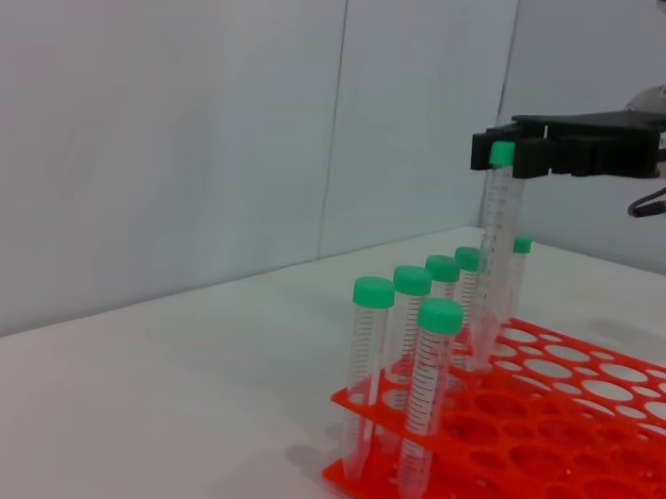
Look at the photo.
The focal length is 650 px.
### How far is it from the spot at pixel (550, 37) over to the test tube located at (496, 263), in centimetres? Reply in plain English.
Measured point to point, the spot at pixel (550, 37) and the test tube located at (496, 263) are 66.3 cm apart.

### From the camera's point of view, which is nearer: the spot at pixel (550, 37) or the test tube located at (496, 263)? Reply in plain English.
Measured from the camera, the closer of the spot at pixel (550, 37) and the test tube located at (496, 263) is the test tube located at (496, 263).

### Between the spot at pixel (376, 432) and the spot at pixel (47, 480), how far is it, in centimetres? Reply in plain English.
Measured point to point, the spot at pixel (47, 480) and the spot at pixel (376, 432) are 17.3 cm apart.

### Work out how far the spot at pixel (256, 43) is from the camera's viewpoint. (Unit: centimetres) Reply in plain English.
In camera coordinates, the spot at pixel (256, 43) has a depth of 60.0 cm.

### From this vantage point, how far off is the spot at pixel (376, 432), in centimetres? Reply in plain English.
The scene depth at the spot at pixel (376, 432) is 35.5 cm.

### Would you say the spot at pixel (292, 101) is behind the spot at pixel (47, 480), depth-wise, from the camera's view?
yep

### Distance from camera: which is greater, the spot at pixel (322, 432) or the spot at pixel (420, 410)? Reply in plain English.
Between the spot at pixel (322, 432) and the spot at pixel (420, 410), the one lying at greater depth is the spot at pixel (322, 432).

